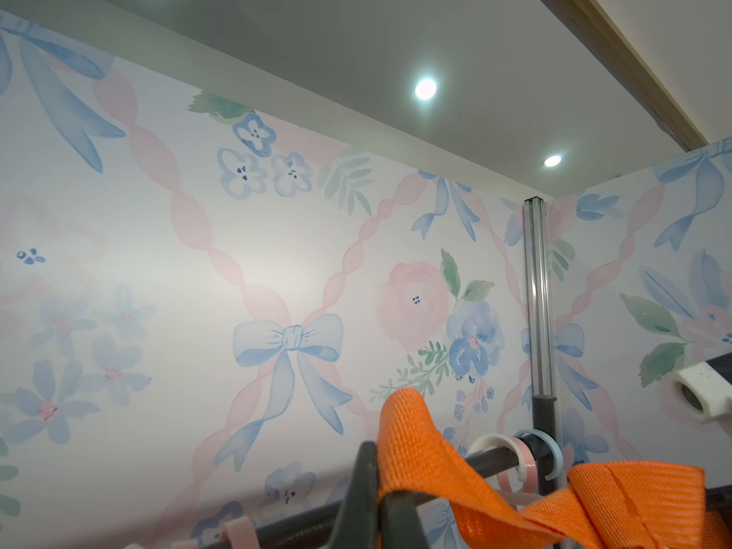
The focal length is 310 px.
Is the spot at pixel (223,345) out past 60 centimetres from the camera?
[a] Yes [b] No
b
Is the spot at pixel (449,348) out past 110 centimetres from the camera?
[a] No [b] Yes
a
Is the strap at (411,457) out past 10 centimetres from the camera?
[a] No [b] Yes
a
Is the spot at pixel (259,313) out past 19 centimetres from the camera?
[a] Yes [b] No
a
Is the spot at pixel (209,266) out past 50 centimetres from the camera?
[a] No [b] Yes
a
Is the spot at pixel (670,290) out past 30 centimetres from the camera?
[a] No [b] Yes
b
